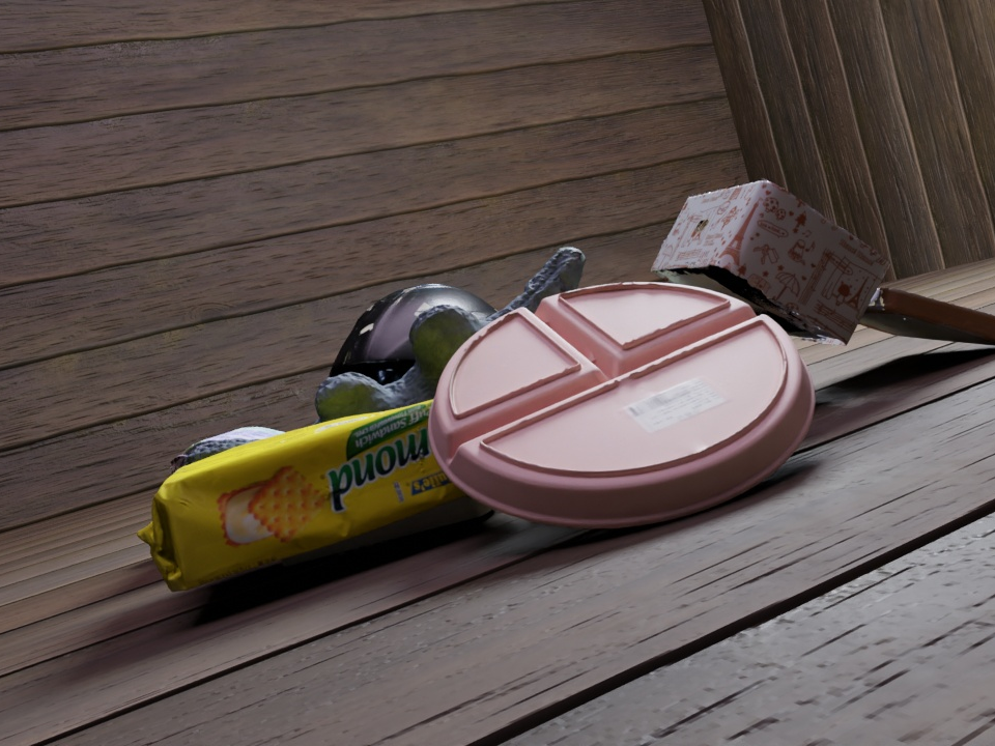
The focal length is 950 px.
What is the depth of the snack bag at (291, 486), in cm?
63.2
